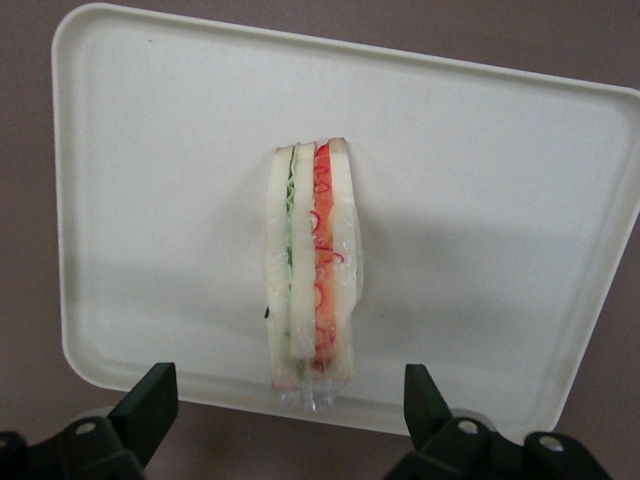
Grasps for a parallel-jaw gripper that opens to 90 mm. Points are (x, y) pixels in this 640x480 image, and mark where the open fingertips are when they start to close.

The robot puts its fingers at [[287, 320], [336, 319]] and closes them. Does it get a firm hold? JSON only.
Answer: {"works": false, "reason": "too_narrow"}

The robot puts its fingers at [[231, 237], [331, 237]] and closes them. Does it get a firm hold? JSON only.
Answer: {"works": false, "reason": "finger_hits_object"}

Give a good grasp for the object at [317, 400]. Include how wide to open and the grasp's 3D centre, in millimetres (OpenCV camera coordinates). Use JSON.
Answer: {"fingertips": [[252, 278], [381, 269]], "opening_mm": 74, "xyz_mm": [-4, 17, 222]}

